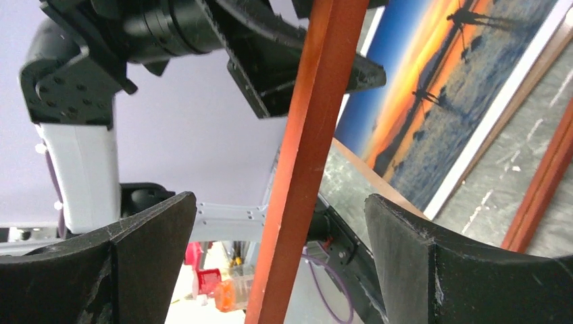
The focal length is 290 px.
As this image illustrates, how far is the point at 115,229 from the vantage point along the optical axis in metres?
0.092

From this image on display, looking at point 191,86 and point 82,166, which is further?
point 191,86

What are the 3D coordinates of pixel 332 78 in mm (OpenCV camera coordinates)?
(19, -39, 139)

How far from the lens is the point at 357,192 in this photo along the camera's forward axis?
58.7 cm

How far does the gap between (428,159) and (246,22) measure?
15.34 inches

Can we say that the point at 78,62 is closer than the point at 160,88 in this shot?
Yes

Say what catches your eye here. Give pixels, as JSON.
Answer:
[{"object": "rail", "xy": [311, 155]}]

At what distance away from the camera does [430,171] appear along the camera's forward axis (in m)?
0.446

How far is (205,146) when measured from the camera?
2.510ft

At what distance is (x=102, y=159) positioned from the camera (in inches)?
11.65

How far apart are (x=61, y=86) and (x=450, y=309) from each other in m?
0.276

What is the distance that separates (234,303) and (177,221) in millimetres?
785

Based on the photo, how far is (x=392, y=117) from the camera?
1.683ft

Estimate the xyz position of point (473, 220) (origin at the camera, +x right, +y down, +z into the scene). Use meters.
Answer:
(0.246, 0.081, 0.394)

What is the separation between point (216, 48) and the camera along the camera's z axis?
0.211 meters

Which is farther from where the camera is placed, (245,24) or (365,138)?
(365,138)

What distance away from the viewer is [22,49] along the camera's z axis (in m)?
0.517

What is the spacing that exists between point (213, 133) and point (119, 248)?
0.695 m
